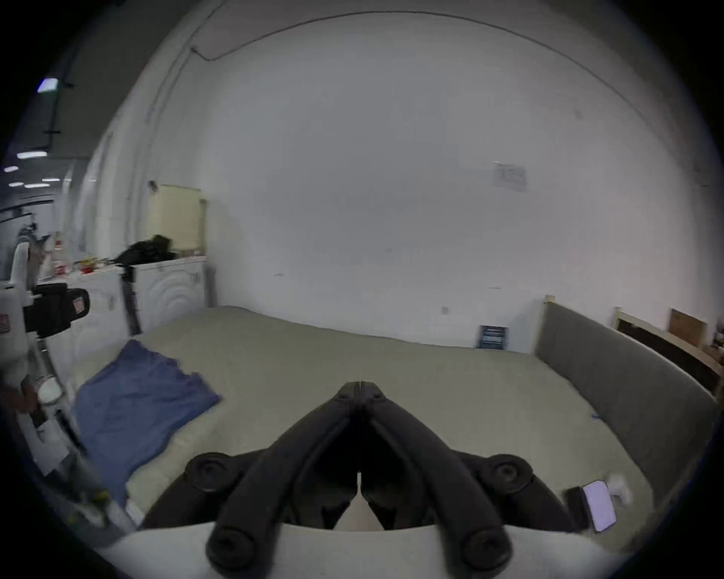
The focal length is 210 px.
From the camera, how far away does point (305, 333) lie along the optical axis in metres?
1.071

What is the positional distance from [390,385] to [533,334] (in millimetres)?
966

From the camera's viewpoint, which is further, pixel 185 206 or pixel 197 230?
pixel 197 230

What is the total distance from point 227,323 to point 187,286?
1.487 ft

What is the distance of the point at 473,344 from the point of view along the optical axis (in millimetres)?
1095

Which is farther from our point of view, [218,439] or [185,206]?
[185,206]

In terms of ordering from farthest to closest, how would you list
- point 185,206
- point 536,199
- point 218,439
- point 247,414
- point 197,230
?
point 197,230 → point 185,206 → point 536,199 → point 247,414 → point 218,439

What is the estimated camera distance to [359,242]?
113.0 centimetres

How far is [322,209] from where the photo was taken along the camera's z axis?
44.68 inches

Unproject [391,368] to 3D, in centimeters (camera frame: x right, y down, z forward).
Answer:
(11.9, 31.4, 82.0)

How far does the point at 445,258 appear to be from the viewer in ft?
3.478

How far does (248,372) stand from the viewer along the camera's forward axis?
2.152 ft

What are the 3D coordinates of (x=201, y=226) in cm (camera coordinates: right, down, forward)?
(-122.3, -48.4, 129.7)

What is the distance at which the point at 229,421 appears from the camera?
0.420 metres

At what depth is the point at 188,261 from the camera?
109.4cm

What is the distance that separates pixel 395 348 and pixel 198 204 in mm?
1632

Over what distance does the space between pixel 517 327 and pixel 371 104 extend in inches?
61.51

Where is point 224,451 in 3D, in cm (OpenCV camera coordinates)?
(-31.3, 36.7, 33.0)

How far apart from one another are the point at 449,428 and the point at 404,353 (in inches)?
19.04

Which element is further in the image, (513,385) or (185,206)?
(185,206)

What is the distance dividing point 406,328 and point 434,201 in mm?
705

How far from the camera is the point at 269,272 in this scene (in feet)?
4.164

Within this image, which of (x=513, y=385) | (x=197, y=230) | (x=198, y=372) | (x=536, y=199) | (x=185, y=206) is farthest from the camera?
(x=197, y=230)
